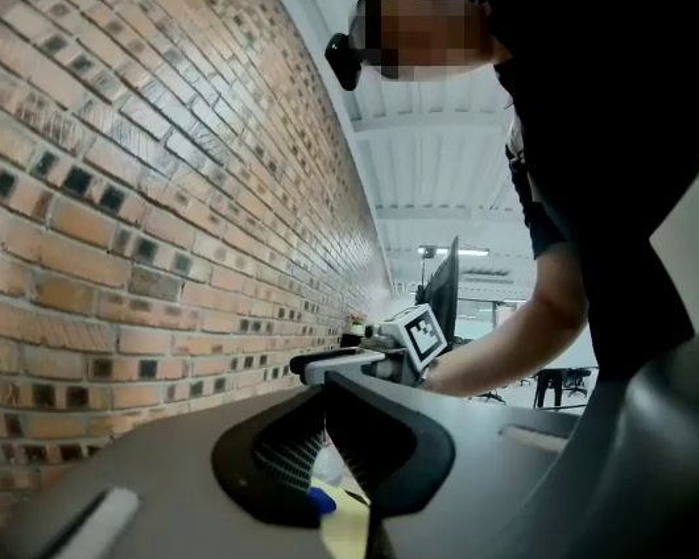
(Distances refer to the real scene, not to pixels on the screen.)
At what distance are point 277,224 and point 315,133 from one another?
24.77 inches

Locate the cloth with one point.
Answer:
[319,499]

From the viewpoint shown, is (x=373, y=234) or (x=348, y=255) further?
(x=373, y=234)

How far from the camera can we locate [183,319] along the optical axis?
37.2 cm

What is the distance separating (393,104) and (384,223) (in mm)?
2184

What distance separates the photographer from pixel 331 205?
121.1 centimetres

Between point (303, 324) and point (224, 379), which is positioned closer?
point (224, 379)

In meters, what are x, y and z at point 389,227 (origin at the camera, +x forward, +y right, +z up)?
(3.702, 0.769, 0.983)

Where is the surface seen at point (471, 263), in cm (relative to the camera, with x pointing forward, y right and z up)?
(441.7, 289.6, 38.2)

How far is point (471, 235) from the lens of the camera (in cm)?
357.0

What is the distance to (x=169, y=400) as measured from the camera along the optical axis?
31.7cm

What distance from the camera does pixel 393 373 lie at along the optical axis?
233 millimetres

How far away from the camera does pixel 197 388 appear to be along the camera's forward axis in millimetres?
397

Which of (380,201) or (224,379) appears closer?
(224,379)

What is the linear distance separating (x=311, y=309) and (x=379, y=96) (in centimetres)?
187.7

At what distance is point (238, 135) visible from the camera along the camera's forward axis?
1.502 feet

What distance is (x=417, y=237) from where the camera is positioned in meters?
3.989

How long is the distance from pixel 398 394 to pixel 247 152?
27.72 inches
